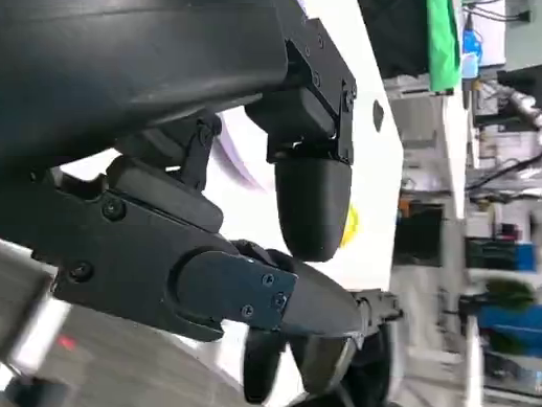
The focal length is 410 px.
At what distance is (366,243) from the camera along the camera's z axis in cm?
63.7

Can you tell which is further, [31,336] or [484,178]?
[484,178]

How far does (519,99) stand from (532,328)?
3129 mm

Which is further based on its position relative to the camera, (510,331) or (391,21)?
(510,331)

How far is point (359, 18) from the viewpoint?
64.0cm

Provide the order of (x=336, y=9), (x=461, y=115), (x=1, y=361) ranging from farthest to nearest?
(x=461, y=115), (x=1, y=361), (x=336, y=9)

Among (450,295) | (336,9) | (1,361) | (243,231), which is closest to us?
(243,231)

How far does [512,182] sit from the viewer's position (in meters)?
2.187

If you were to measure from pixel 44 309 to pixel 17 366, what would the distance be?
0.121 metres

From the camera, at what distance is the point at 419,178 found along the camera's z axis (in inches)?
94.54

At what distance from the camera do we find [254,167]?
351 millimetres

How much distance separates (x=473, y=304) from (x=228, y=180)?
4.856 metres

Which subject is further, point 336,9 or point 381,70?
point 381,70

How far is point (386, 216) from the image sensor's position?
74.4 centimetres

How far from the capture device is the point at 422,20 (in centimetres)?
88.4

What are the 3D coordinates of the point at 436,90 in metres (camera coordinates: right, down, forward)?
(0.416, -0.285, 1.003)

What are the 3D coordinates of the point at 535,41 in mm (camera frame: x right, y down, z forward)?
(840, -519, 1241)

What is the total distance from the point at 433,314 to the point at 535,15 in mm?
3183

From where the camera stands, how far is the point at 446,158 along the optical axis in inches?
50.17

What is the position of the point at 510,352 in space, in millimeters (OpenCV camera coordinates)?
(2499, 1563, 4179)

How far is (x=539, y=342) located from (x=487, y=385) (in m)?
0.695

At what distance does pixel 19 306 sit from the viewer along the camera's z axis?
91.0cm

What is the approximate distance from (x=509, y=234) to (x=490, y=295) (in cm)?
71.0
